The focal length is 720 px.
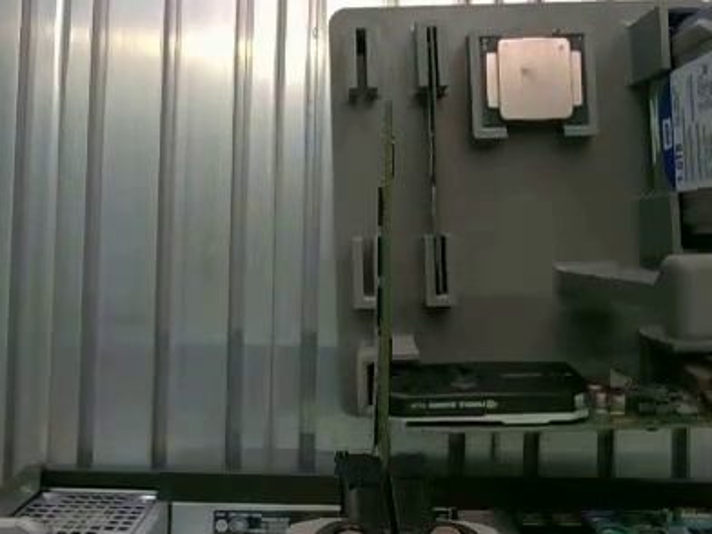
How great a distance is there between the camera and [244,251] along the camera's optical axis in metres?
0.382

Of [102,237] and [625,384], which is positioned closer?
[625,384]

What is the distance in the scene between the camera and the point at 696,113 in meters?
0.325

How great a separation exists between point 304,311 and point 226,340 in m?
0.044

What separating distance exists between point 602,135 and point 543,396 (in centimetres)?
15.3

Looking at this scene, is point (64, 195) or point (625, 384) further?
point (64, 195)

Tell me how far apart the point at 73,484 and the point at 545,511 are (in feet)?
0.801

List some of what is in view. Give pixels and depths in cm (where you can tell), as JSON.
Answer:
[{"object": "slatted table", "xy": [166, 164], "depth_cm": 38.1}, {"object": "ram", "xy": [391, 293]}]

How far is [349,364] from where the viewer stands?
1.256ft

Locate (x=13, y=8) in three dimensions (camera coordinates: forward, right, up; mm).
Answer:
(378, -188, 142)

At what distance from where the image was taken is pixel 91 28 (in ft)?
1.244

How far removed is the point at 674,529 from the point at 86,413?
0.300 metres

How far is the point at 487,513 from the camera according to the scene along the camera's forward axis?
0.367 meters

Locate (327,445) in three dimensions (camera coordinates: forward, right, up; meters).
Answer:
(0.386, -0.015, -0.094)

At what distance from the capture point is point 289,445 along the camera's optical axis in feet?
1.267

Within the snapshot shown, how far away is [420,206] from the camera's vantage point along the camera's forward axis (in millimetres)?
377

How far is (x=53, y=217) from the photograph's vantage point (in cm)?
38.2
